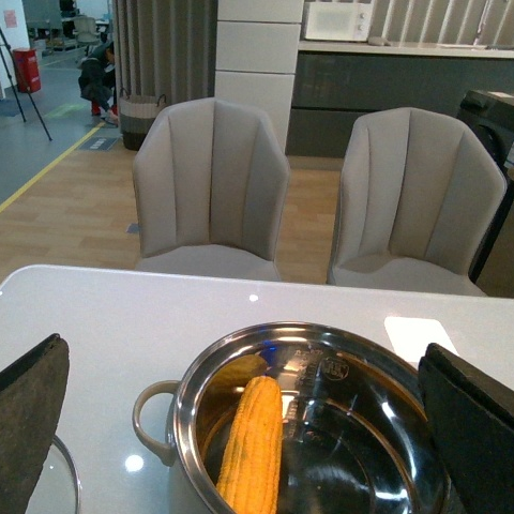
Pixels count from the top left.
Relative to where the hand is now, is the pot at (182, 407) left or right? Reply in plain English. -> In this image, the pot at (182, 407) sits on the gripper's left.
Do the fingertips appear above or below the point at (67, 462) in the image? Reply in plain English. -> In the image, the fingertips are above the point at (67, 462).
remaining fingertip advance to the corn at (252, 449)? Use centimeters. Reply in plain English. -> Measured along the approach axis, the fingertips are short of the corn at (252, 449) by 15.2 cm.
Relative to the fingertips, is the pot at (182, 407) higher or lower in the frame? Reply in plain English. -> The pot at (182, 407) is lower in the frame.
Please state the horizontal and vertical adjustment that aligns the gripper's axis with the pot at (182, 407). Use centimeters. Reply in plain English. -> Aligning the claw with the pot at (182, 407) in the tool frame takes 2.6 cm left and 22.2 cm down.
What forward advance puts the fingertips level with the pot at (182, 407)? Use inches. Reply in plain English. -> Moving straight along its axis, the tool tip reaches the level of the pot at (182, 407) after 7.1 in.
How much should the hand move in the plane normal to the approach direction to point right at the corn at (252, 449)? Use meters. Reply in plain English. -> To line the gripper up with the corn at (252, 449) in its own frame, it should move 0.033 m right and 0.242 m down.
